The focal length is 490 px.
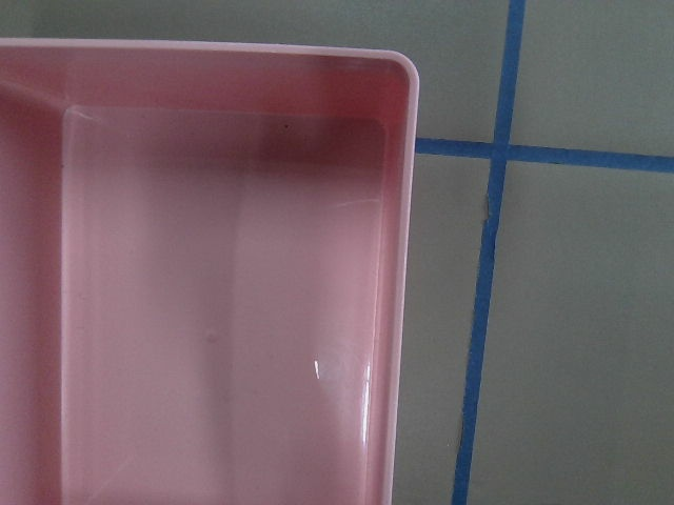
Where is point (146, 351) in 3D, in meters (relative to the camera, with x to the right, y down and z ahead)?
(-0.136, 0.072, 0.346)

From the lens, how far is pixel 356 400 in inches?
13.34

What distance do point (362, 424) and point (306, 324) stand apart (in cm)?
8.1

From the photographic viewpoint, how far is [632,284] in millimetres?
322

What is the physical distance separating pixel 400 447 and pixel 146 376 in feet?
0.613

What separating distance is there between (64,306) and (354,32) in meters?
0.277

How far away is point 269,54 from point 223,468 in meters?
0.282

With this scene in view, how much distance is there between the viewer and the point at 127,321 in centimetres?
34.5

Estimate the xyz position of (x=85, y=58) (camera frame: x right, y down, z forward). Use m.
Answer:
(-0.127, -0.097, 0.245)

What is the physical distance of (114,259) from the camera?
34.1 cm

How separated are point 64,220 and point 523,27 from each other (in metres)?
0.335

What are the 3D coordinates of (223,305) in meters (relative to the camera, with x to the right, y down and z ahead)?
(-0.080, 0.038, 0.339)

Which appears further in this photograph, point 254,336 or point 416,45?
point 254,336

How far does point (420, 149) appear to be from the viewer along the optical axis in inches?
12.73

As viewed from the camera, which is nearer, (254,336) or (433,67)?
(433,67)

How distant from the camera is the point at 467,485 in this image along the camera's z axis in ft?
1.117

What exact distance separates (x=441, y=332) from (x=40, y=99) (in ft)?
1.004

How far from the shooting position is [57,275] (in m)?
0.343

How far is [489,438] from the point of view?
1.105ft

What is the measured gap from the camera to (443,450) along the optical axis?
13.36 inches
